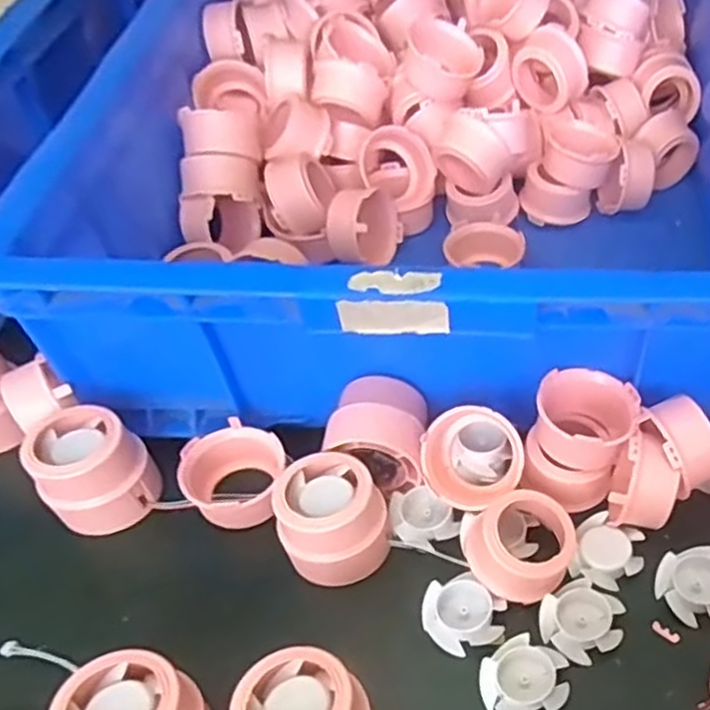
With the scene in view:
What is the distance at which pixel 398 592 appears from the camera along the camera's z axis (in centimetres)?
36.5

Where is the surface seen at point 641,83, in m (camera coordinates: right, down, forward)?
(0.218, -0.200, 0.557)

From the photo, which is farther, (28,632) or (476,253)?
(476,253)

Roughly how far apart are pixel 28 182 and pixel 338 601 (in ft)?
0.844

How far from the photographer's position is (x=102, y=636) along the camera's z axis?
14.62 inches

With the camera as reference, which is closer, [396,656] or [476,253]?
[396,656]

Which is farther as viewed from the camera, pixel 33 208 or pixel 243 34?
pixel 243 34

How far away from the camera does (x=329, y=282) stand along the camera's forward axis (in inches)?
13.81

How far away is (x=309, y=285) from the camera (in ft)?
1.154

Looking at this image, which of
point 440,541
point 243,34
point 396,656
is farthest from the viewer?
point 243,34

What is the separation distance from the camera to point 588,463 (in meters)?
0.364

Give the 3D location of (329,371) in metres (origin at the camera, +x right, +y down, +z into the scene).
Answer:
(-0.010, 0.013, 0.425)

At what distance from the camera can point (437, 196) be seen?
1.851ft

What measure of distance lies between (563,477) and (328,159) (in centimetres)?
30.3

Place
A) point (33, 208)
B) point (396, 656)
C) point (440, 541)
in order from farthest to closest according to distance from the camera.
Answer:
1. point (33, 208)
2. point (440, 541)
3. point (396, 656)

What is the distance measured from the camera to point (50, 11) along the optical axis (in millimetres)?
608

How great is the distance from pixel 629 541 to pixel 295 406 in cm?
20.4

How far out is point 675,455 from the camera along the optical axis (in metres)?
0.336

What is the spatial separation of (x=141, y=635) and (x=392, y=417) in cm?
16.1

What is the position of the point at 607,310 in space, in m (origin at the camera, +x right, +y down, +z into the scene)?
(0.121, -0.021, 0.341)

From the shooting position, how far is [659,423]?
13.56 inches

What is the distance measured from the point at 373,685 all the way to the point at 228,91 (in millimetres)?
456

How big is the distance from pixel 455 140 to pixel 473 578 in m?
0.301
